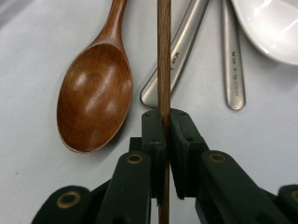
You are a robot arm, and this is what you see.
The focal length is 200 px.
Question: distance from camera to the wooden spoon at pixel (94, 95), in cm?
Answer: 12.3 centimetres

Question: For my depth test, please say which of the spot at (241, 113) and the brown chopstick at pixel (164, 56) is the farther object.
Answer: the spot at (241, 113)

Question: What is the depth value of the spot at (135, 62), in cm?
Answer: 13.4 centimetres

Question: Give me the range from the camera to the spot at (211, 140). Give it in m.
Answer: 0.132 metres

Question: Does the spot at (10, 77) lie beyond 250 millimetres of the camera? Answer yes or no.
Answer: no

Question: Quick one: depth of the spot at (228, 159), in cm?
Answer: 6.8 centimetres

